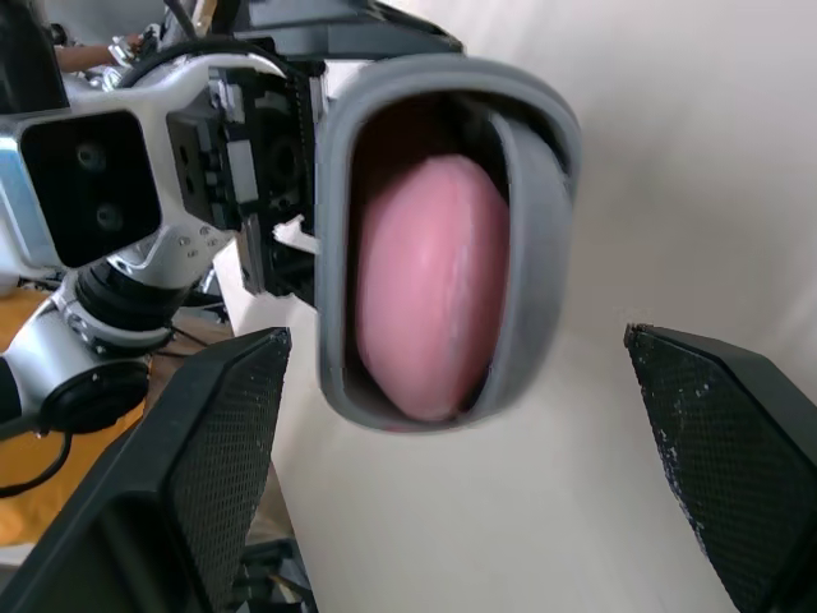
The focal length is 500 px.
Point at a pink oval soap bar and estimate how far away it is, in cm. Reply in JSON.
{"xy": [432, 267], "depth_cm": 7.3}
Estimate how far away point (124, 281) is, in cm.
28.2
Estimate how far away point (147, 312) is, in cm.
29.8
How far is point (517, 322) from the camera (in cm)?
7.8
